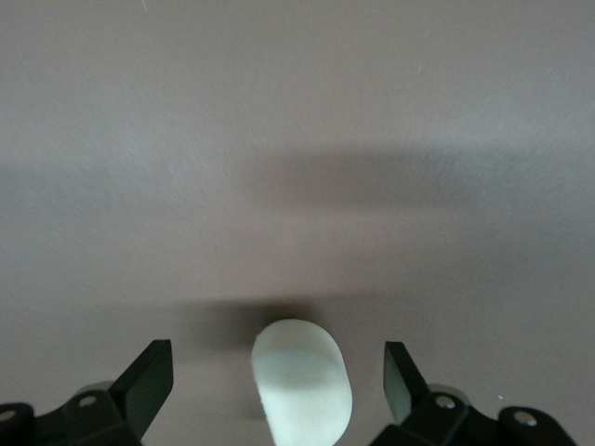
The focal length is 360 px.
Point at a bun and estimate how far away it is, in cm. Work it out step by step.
Pixel: (302, 381)
Opposite edges: (260, 396), (346, 371)
Apparent span = √((346 − 260)² + (396 − 371)²) = 90 px
Actual span ≈ 4.5 cm
Distance = focal length × actual span / apparent span = 360 × 4.5 / 90 = 18.0 cm
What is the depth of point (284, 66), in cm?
17.6
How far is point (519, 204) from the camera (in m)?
0.19
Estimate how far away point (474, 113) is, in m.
0.18
